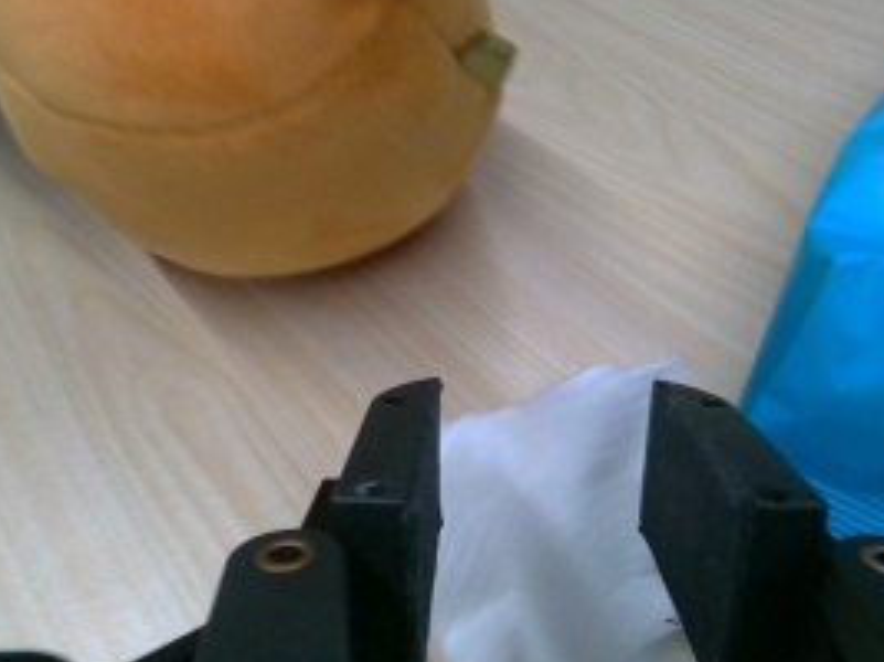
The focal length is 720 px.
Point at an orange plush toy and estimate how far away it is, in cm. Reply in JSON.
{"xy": [259, 117], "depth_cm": 15.3}
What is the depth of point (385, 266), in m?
0.210
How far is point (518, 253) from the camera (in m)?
0.210
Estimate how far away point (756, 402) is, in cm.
14.6
